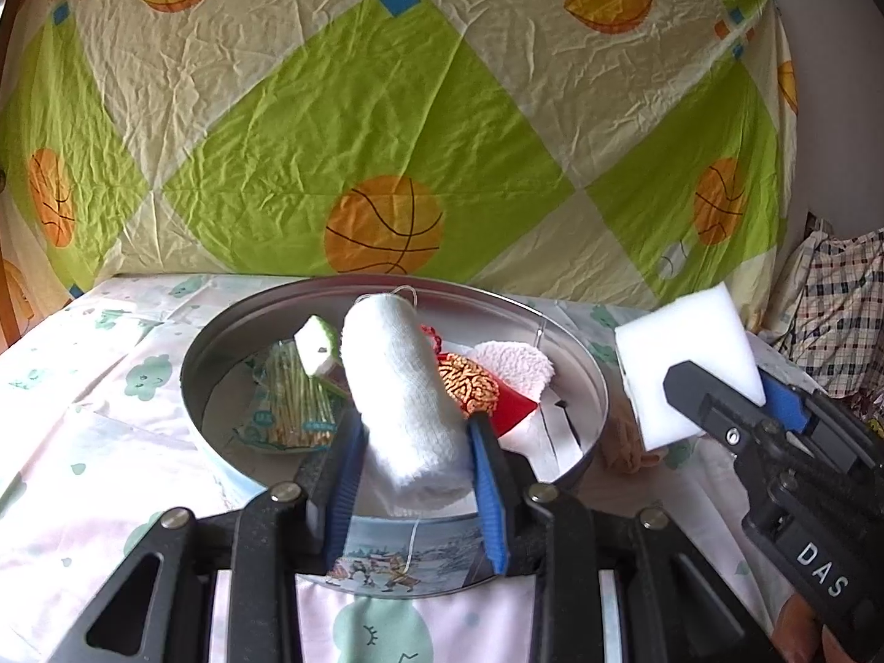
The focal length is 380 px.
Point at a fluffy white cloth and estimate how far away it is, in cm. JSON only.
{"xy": [420, 465], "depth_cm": 9.5}
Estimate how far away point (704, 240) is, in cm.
48.1
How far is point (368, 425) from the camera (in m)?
0.111
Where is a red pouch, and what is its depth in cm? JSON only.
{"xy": [474, 388], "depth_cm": 23.5}
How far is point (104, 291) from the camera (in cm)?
41.0
